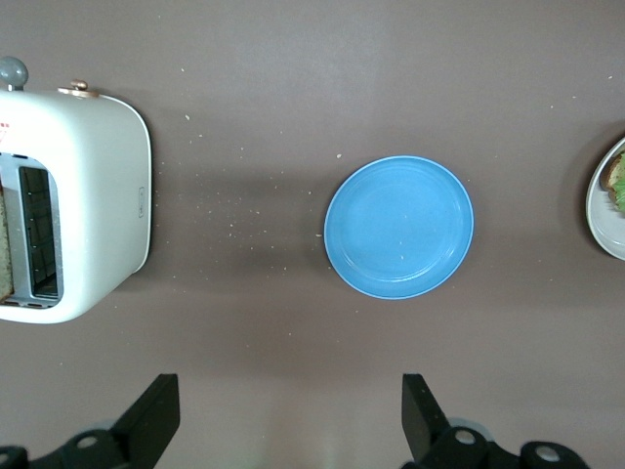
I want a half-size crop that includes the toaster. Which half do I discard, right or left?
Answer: right
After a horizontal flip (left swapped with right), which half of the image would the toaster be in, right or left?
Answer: right
